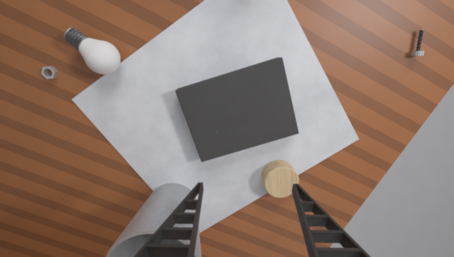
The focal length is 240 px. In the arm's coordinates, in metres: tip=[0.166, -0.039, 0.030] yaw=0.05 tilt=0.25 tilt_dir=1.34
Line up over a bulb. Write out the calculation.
Bulb: pixel (94, 51)
Going straight down, the gripper lands at: (235, 133)
Offset right in the image ~ -0.138 m
Offset up in the image ~ 0.089 m
Image right, in the arm's axes = (cos(yaw), sin(yaw)) = (cos(0.05), sin(0.05)) = (0.999, 0.050)
Image up, in the arm's axes = (-sin(yaw), cos(yaw)) = (-0.050, 0.999)
Move = offset right * image right + offset up * image up = -0.138 * (0.999, 0.050) + 0.089 * (-0.050, 0.999) = (-0.142, 0.082) m
New position = tip + move = (0.166, -0.039) + (-0.142, 0.082) = (0.024, 0.043) m
Distance to move = sqrt((-0.142)**2 + 0.082**2) = 0.164 m
Lined up before the move (within 0.02 m)? 0.164 >= 0.02, so no
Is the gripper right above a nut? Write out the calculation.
Nut: pixel (46, 74)
Going straight down, the gripper lands at: (235, 133)
Offset right in the image ~ -0.209 m
Offset up in the image ~ 0.066 m
Image right, in the arm's axes = (cos(yaw), sin(yaw)) = (cos(0.05), sin(0.05)) = (0.999, 0.050)
Image up, in the arm's axes = (-sin(yaw), cos(yaw)) = (-0.050, 0.999)
Move = offset right * image right + offset up * image up = -0.209 * (0.999, 0.050) + 0.066 * (-0.050, 0.999) = (-0.212, 0.055) m
New position = tip + move = (0.166, -0.039) + (-0.212, 0.055) = (-0.046, 0.016) m
Distance to move = sqrt((-0.212)**2 + 0.055**2) = 0.219 m
Lined up (within 0.02 m)? 0.219 >= 0.02, so no
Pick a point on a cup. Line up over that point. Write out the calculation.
Cup: pixel (152, 220)
Going straight down, the gripper lands at: (235, 133)
Offset right in the image ~ -0.082 m
Offset up in the image ~ -0.064 m
Image right, in the arm's axes = (cos(yaw), sin(yaw)) = (cos(0.05), sin(0.05)) = (0.999, 0.050)
Image up, in the arm's axes = (-sin(yaw), cos(yaw)) = (-0.050, 0.999)
Move = offset right * image right + offset up * image up = -0.082 * (0.999, 0.050) + (-0.064) * (-0.050, 0.999) = (-0.079, -0.068) m
New position = tip + move = (0.166, -0.039) + (-0.079, -0.068) = (0.087, -0.107) m
Distance to move = sqrt((-0.079)**2 + (-0.068)**2) = 0.104 m
Lined up before the move (within 0.02 m)? 0.104 >= 0.02, so no
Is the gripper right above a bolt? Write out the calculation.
Bolt: pixel (418, 45)
Going straight down, the gripper lands at: (235, 133)
Offset right in the image ~ 0.208 m
Offset up in the image ~ 0.095 m
Image right, in the arm's axes = (cos(yaw), sin(yaw)) = (cos(0.05), sin(0.05)) = (0.999, 0.050)
Image up, in the arm's axes = (-sin(yaw), cos(yaw)) = (-0.050, 0.999)
Move = offset right * image right + offset up * image up = 0.208 * (0.999, 0.050) + 0.095 * (-0.050, 0.999) = (0.203, 0.105) m
New position = tip + move = (0.166, -0.039) + (0.203, 0.105) = (0.369, 0.066) m
Distance to move = sqrt(0.203**2 + 0.105**2) = 0.229 m
Lined up (within 0.02 m)? 0.229 >= 0.02, so no
